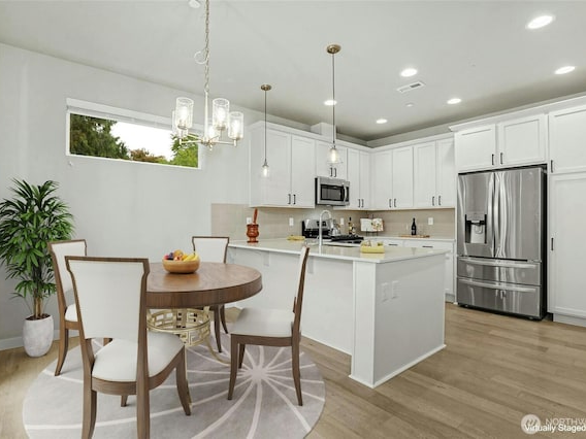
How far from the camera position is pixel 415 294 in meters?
2.70

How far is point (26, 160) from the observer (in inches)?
117

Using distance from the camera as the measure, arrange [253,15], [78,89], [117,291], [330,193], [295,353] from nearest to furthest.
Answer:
[117,291] < [295,353] < [253,15] < [78,89] < [330,193]

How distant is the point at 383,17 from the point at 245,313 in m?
2.46

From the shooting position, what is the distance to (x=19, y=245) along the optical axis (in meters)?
2.57

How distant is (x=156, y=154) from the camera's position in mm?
3826

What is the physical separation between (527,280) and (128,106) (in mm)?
4980

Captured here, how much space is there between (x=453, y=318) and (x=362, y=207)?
2417mm

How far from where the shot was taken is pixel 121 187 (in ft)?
11.5

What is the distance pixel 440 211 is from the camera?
17.9 feet

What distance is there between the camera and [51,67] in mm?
3112

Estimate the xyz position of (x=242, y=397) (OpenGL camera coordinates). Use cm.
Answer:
(-32, -115, -211)

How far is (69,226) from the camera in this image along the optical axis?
112 inches

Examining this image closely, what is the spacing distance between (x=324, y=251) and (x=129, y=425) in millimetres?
1792

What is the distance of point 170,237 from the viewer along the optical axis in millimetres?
3847

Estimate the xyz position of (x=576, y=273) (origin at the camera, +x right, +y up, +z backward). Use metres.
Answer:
(3.14, -0.60, -3.72)

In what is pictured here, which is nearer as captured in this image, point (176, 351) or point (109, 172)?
point (176, 351)

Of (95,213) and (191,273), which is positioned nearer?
(191,273)

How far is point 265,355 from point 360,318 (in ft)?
2.97

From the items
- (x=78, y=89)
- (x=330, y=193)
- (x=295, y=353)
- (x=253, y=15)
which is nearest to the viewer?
(x=295, y=353)

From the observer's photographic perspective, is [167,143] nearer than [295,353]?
No

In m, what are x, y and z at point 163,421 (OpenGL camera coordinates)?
(-0.74, -1.15, -1.85)

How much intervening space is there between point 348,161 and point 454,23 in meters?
2.98
